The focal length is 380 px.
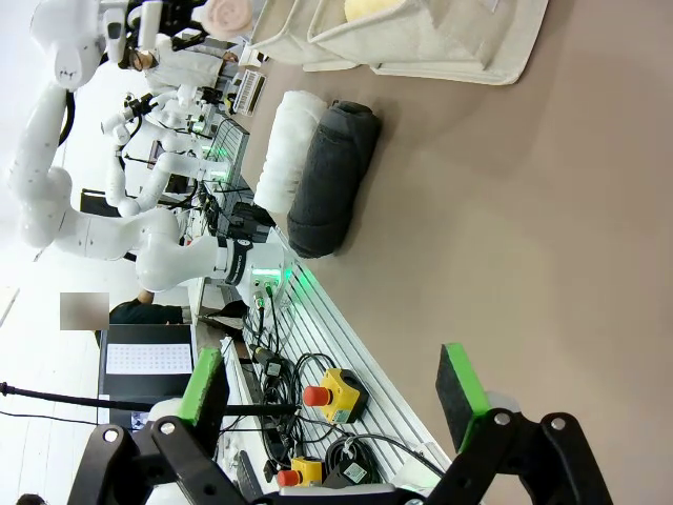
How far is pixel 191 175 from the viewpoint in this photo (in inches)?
74.86

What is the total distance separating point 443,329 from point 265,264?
0.740 meters

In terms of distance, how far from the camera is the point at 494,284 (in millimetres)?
299

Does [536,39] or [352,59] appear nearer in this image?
[536,39]

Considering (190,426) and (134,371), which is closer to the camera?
(190,426)

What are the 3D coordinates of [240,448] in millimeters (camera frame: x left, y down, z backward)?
(304, 591, -1074)

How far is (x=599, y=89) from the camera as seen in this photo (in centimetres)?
22.2

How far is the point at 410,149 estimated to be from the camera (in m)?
0.423

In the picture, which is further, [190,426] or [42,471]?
[42,471]

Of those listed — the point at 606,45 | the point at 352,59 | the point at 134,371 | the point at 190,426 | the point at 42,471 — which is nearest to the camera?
the point at 190,426

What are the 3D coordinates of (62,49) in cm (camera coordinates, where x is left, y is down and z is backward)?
(43.4, -33.1, -42.4)

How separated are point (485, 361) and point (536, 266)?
8.9 centimetres

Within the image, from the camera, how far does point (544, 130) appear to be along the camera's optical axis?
269mm

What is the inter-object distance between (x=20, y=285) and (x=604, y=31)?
4524 millimetres

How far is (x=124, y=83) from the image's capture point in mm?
3566

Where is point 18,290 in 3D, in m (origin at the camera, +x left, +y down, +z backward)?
(3.278, 0.318, -2.943)

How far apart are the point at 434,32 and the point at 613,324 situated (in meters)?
0.253

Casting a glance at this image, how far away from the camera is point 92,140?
142.67 inches

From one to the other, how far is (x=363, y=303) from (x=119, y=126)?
1628mm

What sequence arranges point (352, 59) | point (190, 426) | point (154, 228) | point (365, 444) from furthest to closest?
point (154, 228), point (365, 444), point (352, 59), point (190, 426)

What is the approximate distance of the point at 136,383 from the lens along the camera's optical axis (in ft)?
3.564

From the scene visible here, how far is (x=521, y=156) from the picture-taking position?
289 mm

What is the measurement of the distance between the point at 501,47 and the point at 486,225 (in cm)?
16.7
